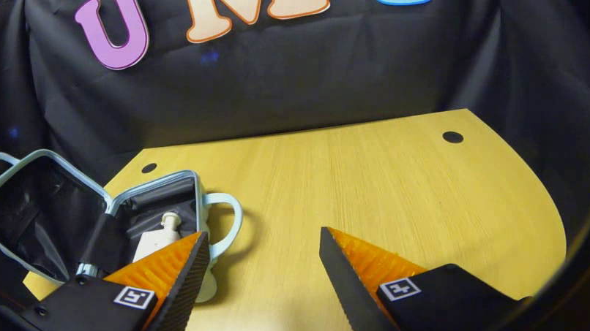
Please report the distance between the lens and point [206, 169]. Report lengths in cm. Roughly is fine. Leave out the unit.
60
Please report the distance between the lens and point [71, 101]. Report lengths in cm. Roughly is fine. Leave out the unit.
53
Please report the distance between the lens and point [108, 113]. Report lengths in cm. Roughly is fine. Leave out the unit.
58
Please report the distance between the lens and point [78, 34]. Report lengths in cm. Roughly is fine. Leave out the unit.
37
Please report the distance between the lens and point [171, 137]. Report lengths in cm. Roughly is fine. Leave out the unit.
67
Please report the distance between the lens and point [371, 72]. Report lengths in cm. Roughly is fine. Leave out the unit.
54
